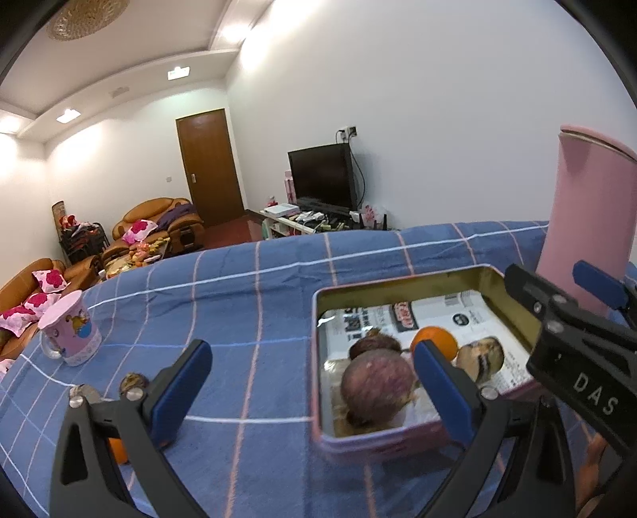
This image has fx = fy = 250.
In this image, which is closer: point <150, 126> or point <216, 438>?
Point <216, 438>
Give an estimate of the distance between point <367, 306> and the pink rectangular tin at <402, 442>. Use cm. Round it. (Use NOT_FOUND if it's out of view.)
Roughly 15cm
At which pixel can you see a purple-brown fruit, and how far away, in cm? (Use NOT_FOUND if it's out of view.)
<376, 385>, 13cm
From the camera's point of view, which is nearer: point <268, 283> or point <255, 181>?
Point <268, 283>
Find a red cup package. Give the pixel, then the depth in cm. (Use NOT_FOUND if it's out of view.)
NOT_FOUND
